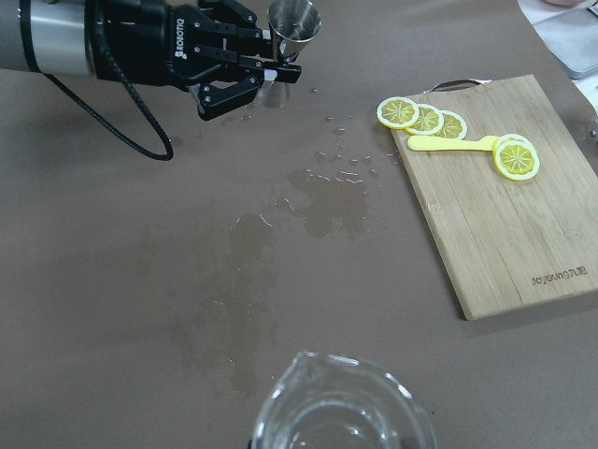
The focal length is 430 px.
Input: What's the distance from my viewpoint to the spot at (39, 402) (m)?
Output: 0.458
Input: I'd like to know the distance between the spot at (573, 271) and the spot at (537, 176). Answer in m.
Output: 0.134
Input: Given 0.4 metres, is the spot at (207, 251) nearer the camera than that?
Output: no
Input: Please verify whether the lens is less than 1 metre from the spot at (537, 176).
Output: yes
